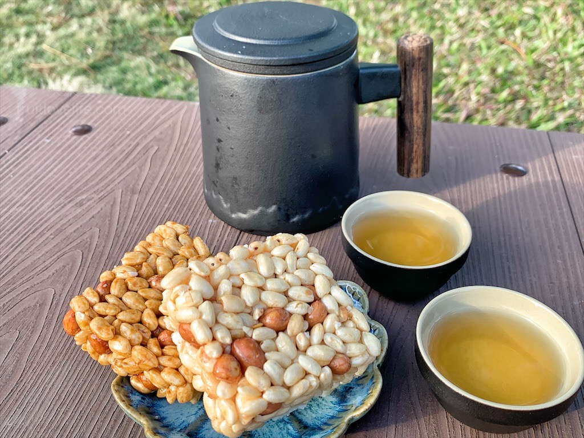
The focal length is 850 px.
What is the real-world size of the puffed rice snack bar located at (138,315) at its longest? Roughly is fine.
around 8 cm
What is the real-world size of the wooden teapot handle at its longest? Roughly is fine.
around 9 cm
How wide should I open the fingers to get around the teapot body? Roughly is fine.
around 9 cm
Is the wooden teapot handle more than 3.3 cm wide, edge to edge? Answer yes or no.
no
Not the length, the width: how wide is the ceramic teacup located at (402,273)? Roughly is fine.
around 7 cm
